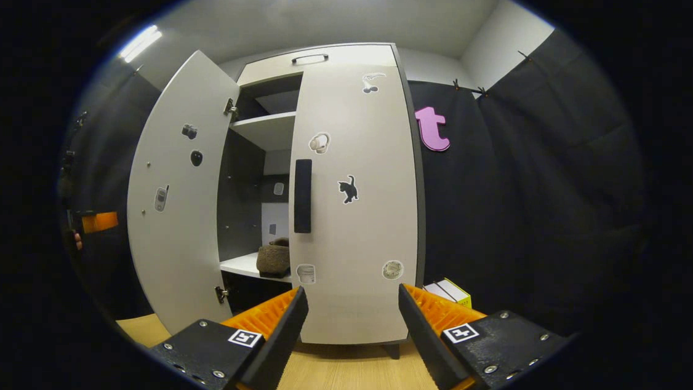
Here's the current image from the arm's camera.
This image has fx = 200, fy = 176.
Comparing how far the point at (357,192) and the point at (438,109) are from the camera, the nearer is the point at (357,192).
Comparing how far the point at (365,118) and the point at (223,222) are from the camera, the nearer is the point at (365,118).
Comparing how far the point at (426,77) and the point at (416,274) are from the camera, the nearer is the point at (416,274).
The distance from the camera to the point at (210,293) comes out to 352 millimeters.
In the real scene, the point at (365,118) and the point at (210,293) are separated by 621 millimeters, point to point.
